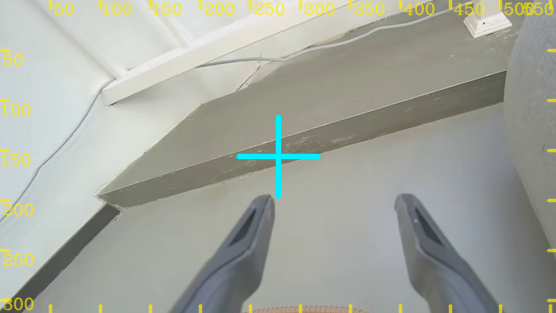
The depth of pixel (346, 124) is 24.0 in.
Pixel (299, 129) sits 25.5 in from the camera.
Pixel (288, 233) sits 22.9 in from the camera.
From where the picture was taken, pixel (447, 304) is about 2.4 in away.
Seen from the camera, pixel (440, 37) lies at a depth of 24.2 in.
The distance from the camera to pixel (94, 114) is 31.7 in.
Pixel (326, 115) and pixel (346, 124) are 1.8 in apart.
